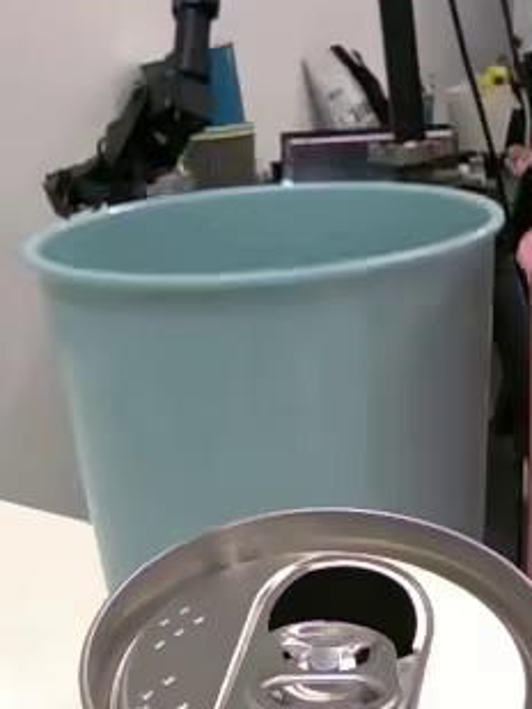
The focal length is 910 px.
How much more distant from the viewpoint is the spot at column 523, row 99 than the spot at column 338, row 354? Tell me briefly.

About 60.5 cm further away.

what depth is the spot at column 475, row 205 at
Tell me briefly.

Close to 33.1 cm.

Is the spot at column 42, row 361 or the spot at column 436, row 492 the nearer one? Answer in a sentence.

The spot at column 436, row 492 is closer.

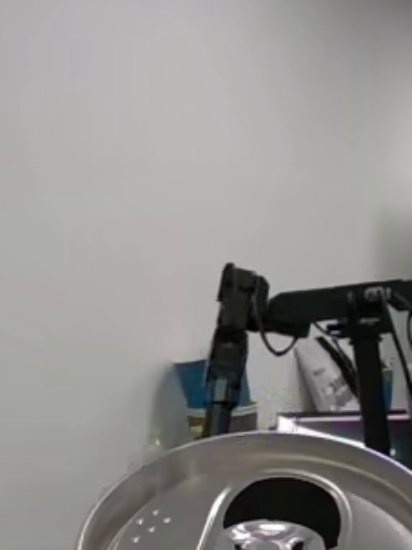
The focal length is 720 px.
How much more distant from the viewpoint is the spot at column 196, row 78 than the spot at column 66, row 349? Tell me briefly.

About 48.9 cm further away.

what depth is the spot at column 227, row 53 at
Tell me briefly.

Close to 230.7 cm.

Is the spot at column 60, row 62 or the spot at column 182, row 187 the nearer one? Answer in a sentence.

The spot at column 60, row 62 is closer.

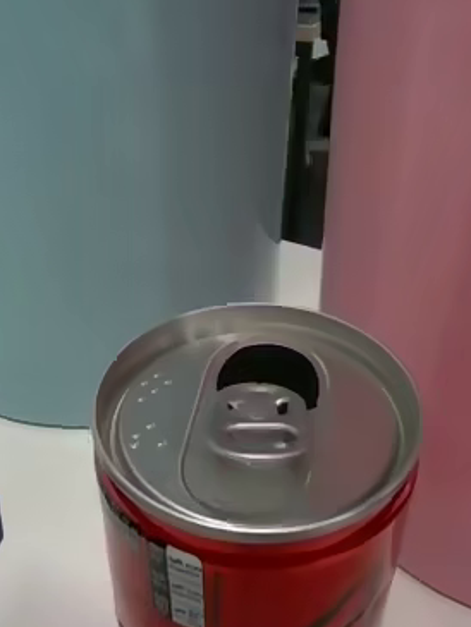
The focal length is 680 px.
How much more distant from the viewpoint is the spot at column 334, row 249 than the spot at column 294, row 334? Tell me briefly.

About 5.6 cm further away.

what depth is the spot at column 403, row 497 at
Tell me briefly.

Close to 9.8 cm.

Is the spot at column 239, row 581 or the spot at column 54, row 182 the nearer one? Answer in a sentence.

The spot at column 239, row 581 is closer.

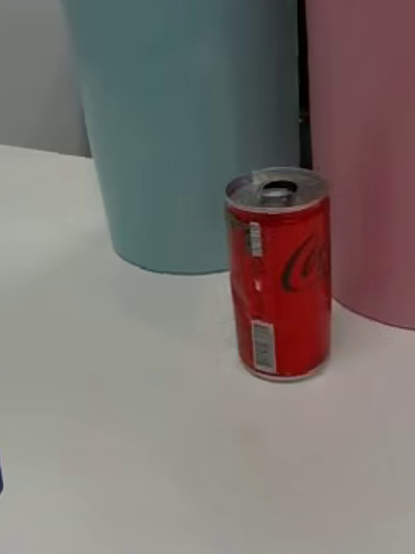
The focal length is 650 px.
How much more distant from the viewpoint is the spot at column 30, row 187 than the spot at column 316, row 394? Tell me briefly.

About 30.4 cm further away.

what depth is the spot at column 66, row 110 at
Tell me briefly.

Close to 189.1 cm.

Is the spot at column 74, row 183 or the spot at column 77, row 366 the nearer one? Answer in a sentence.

The spot at column 77, row 366 is closer.

